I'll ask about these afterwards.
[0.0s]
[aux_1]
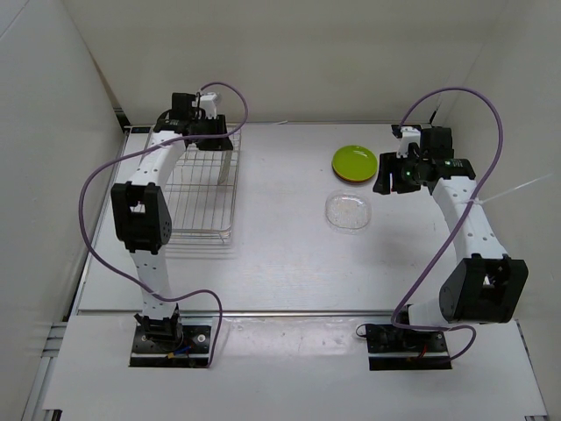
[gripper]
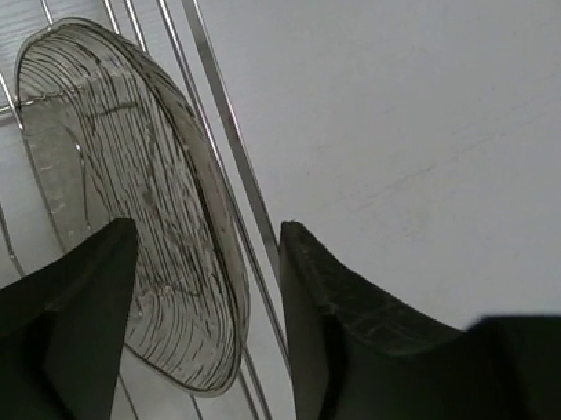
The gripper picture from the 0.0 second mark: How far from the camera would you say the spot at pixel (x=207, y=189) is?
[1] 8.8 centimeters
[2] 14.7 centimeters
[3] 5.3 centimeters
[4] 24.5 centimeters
2
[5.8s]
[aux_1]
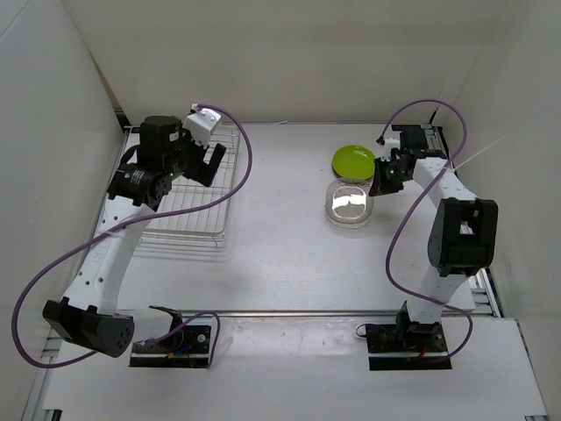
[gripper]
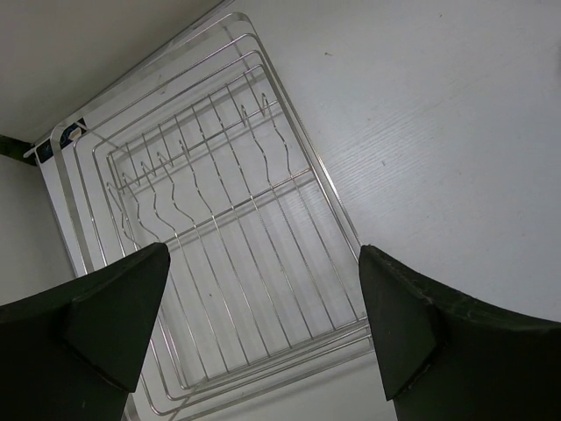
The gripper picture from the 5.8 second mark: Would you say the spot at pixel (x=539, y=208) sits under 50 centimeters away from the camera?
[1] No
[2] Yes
2
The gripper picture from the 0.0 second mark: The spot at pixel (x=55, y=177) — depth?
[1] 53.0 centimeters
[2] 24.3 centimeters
2
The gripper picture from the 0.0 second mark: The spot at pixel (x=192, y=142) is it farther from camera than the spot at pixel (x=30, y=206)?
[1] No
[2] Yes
1
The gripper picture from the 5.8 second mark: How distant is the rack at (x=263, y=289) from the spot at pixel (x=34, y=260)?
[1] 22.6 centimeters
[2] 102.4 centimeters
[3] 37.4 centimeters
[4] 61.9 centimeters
3
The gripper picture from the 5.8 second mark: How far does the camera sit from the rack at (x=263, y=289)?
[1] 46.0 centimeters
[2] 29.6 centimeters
1
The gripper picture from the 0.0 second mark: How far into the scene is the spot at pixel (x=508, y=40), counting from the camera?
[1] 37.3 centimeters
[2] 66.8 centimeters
1
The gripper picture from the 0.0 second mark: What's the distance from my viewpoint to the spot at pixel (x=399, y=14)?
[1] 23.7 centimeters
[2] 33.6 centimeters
2
